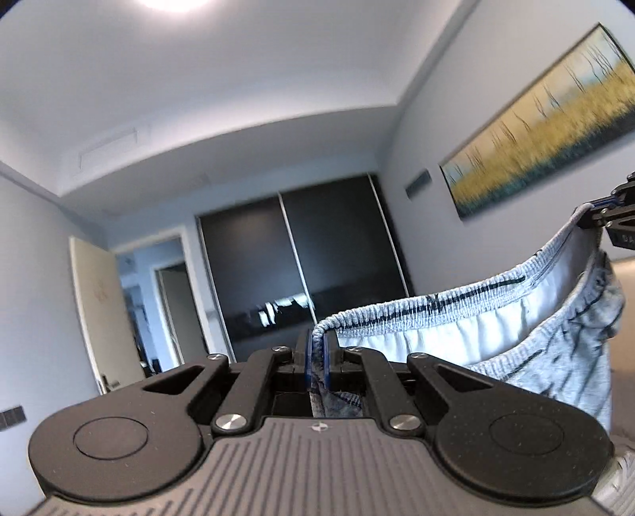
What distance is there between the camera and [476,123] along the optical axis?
1.344 meters

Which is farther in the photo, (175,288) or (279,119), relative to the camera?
(175,288)

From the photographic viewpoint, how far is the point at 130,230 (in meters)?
2.348

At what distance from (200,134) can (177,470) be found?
1995 millimetres

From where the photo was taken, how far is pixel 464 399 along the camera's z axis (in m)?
0.064

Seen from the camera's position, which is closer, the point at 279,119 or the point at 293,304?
the point at 279,119

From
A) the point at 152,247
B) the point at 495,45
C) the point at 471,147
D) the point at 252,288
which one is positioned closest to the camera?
the point at 495,45

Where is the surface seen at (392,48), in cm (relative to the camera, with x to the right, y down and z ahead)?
(51.6, -154.5, 165.1)

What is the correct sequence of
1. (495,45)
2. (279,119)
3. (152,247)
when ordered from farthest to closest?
(152,247) → (279,119) → (495,45)

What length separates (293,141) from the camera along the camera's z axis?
212.6cm

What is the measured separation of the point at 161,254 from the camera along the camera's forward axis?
3336mm

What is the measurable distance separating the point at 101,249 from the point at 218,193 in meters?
1.182

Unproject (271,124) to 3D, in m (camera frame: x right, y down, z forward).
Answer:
(-0.323, -0.942, 1.804)

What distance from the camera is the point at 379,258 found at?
8.942 ft

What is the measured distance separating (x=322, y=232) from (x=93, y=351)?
2.140 m

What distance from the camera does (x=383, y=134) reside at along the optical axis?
2369mm

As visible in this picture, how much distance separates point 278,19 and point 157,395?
1.866m

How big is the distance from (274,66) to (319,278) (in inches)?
69.49

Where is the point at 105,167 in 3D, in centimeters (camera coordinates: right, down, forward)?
(-145.7, -66.6, 155.2)

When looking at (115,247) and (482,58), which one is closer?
(482,58)

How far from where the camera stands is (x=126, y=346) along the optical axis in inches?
81.53

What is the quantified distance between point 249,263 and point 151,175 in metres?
1.136

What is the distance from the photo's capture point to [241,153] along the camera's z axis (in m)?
2.058
